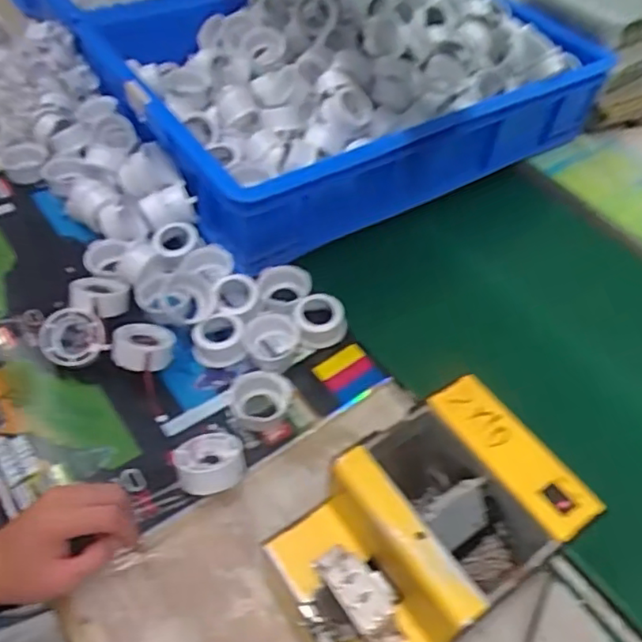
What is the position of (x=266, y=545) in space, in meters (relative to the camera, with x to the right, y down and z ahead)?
(-0.037, 0.155, 0.429)

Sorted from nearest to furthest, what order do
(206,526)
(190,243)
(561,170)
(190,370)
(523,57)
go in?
(206,526) → (190,370) → (190,243) → (523,57) → (561,170)

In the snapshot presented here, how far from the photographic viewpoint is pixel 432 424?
437 mm

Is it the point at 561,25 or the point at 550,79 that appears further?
the point at 561,25

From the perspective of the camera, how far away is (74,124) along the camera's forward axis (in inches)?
31.41

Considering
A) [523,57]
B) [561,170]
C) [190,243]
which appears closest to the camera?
[190,243]

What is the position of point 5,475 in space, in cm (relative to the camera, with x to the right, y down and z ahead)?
(-26.8, 13.1, 52.7)

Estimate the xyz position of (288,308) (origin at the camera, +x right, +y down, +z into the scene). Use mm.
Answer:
(-33, -13, 638)

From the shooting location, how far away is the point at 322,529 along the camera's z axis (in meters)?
0.438

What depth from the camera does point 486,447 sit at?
1.355 feet

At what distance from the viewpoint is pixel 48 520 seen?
433 millimetres

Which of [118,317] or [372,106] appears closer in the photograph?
[118,317]

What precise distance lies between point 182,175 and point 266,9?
30.8cm

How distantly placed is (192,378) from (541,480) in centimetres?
34.8

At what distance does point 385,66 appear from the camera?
2.464 feet

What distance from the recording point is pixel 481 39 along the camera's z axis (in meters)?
0.834

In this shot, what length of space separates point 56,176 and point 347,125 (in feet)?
1.180

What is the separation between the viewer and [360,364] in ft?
2.058

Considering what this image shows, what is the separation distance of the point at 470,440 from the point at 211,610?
239mm

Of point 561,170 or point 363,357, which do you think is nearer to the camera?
point 363,357

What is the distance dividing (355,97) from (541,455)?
0.480 metres

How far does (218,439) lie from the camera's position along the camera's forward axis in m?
0.534

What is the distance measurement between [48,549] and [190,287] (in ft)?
0.972
